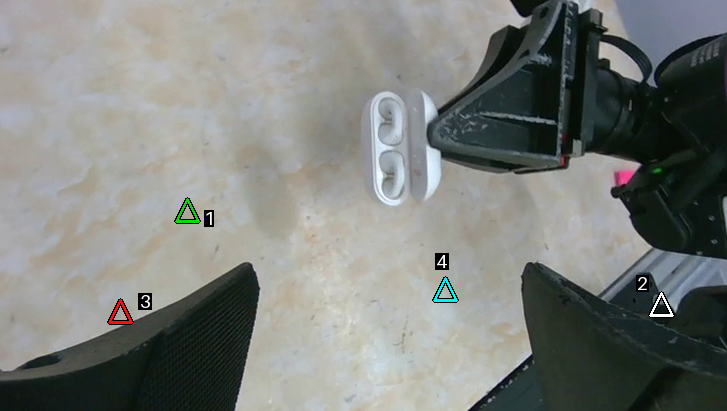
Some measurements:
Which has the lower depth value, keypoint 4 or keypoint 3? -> keypoint 3
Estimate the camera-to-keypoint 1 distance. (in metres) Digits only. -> 0.334
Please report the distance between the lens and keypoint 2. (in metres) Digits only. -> 0.521
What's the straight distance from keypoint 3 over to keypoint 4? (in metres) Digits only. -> 0.260
